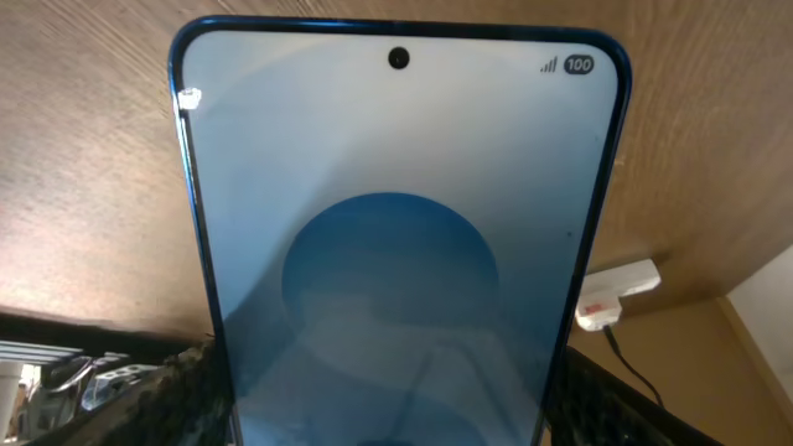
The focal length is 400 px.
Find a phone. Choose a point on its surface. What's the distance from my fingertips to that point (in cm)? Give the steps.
Where the fingertips would meet: pixel (394, 366), depth ≈ 9.5 cm
Phone: pixel (400, 144), depth ≈ 7.0 cm
Ahead = object depth - fingertip depth = 7.0 - 9.5 = -2.5 cm
Right of the fingertips ≈ 0.1 cm
Down from the fingertips ≈ -4.7 cm
Distance = sqrt(ahead^2 + right^2 + down^2) = sqrt((-2.5)^2 + 0.1^2 + (-4.7)^2) = 5.3 cm
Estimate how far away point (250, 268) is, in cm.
7.9
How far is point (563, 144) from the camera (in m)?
0.07
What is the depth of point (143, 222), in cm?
24.4
